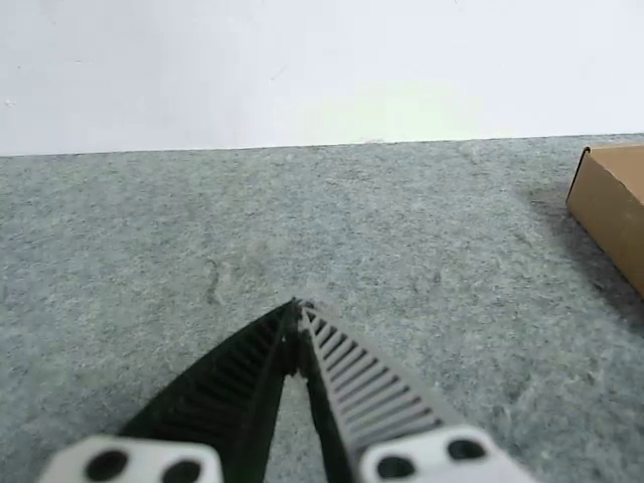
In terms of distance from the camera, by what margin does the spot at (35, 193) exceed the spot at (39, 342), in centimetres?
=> around 14.2 centimetres
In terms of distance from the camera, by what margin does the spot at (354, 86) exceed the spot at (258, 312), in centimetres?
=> around 14.4 centimetres
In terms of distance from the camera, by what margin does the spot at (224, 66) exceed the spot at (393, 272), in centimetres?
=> around 11.1 centimetres
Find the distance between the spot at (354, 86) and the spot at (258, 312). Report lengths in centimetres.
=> around 24.7 centimetres
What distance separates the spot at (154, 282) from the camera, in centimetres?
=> around 30.7 centimetres
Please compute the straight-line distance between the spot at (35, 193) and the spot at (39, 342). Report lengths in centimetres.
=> around 19.9 centimetres
